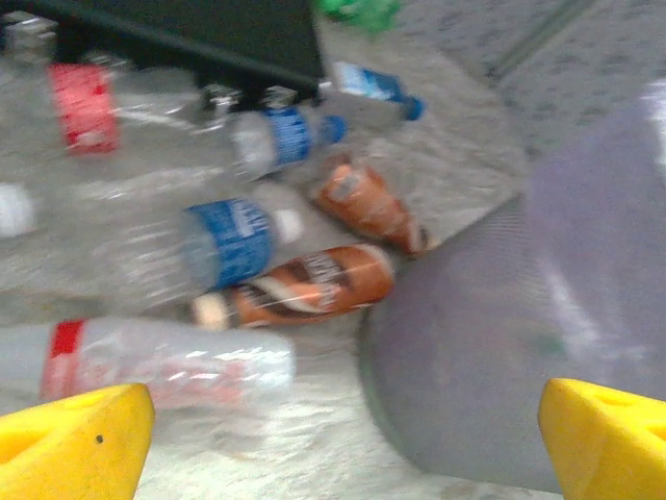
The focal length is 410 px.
**After turning the printed photo 360 degrees, which side of the orange bottle near 302,286 is the red-labelled bottle near 156,360 on, right or left?
[1] right [2] left**
[2] left

**Trimming one side off the image so that the red-labelled bottle near 156,360 stays in, which side goes, the right or left?
[1] left [2] right**
[2] right

**After turning the picture upside down, would the red-labelled bottle near 156,360 end up nearer the top edge than the blue-labelled bottle near 224,245?
[1] yes [2] no**
[1] yes

**Splitting the photo down the middle, which half would be wrong to throw away if the blue-labelled bottle near 224,245 is needed, right or left?
[1] left [2] right**
[1] left

